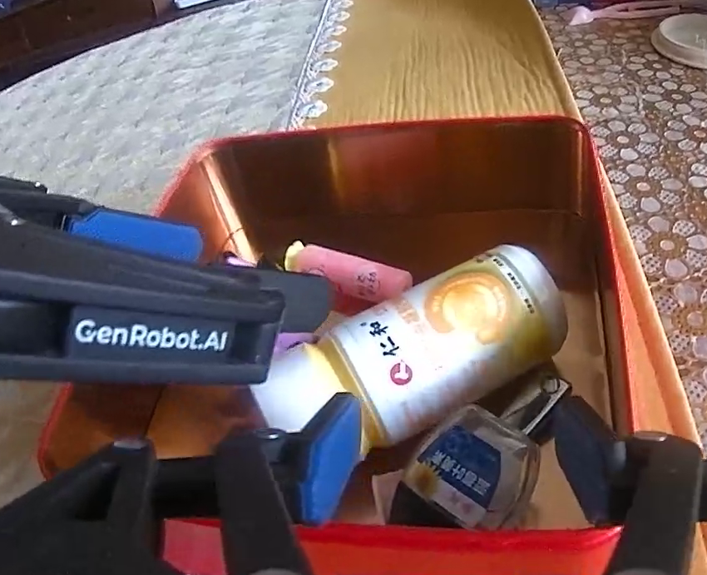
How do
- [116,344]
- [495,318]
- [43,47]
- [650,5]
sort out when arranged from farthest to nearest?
[43,47] > [650,5] > [495,318] > [116,344]

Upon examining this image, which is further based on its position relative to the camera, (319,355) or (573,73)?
(573,73)

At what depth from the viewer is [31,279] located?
0.094 meters

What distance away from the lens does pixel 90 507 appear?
0.080m

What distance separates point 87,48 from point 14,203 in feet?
6.838

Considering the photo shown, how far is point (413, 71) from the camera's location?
16.99 inches

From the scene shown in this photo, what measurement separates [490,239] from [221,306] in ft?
0.611

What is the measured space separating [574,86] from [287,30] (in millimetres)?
288

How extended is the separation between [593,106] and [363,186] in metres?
0.171

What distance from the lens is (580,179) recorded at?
0.821ft

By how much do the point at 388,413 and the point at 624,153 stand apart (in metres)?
0.223

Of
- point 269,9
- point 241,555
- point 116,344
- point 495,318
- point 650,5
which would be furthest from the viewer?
point 269,9

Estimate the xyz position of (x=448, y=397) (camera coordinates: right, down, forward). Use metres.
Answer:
(0.030, 0.035, 0.196)

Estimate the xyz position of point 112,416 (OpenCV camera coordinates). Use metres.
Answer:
(-0.093, 0.049, 0.222)

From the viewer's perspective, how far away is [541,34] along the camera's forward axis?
16.12 inches

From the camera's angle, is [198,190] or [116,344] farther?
[198,190]

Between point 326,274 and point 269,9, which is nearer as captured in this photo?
point 326,274

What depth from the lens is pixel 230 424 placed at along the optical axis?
0.244 metres

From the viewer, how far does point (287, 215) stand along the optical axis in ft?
1.045

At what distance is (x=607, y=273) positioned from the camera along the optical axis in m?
0.197

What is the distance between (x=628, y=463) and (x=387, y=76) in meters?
0.391

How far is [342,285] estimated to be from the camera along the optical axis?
10.48 inches

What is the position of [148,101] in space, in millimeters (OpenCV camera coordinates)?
(-185, -159, 508)
